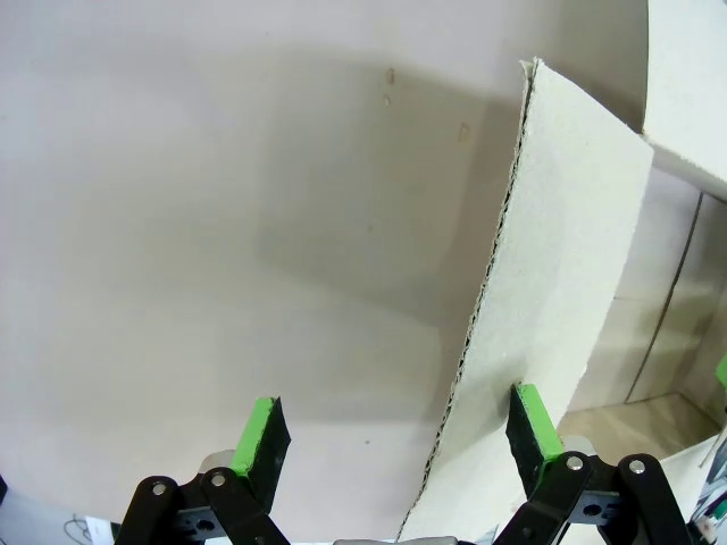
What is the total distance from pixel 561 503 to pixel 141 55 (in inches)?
10.66

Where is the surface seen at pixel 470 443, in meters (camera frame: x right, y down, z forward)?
(0.038, 0.058, 0.148)

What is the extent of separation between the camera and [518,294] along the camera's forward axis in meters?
0.130

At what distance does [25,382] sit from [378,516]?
0.350m

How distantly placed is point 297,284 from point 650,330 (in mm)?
355

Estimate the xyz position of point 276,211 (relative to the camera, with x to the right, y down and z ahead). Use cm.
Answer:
(-5.7, -4.8, 23.5)

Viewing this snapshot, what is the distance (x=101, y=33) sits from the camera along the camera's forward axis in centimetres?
16.4

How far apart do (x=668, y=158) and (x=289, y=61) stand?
0.765 ft

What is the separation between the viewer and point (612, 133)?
12.6 centimetres

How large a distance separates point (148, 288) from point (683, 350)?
544mm

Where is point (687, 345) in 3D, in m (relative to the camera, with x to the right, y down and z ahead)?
(0.381, 0.063, 0.391)

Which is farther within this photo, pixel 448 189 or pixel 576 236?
pixel 448 189

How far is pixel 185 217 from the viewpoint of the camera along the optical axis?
0.223 metres

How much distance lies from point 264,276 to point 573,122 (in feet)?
0.640

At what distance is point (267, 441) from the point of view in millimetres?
124

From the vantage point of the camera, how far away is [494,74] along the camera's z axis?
229 millimetres

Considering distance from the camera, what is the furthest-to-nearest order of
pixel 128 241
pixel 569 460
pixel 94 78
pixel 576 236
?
pixel 128 241 → pixel 94 78 → pixel 576 236 → pixel 569 460

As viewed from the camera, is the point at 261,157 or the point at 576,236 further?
the point at 261,157

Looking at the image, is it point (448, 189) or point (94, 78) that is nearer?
point (94, 78)

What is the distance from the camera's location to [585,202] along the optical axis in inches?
5.12

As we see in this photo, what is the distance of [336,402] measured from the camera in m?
0.303

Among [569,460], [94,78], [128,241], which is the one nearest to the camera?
[569,460]

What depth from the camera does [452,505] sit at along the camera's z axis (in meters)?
0.161
